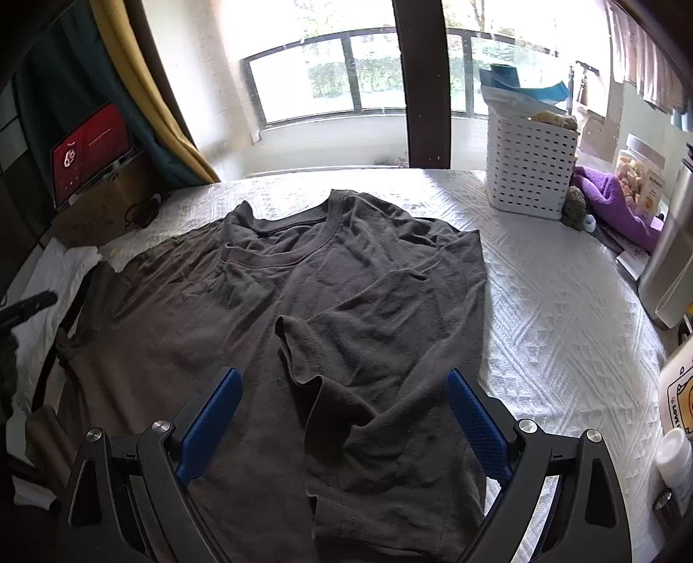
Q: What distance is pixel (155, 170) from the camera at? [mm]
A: About 429 mm.
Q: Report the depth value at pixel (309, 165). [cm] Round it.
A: Maybe 178 cm.
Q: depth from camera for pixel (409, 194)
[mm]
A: It's about 304 mm away.
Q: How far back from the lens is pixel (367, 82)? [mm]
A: 1305 mm, roughly.
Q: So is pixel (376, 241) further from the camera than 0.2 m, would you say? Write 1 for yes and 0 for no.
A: 1
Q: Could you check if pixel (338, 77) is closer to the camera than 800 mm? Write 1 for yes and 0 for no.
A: 0
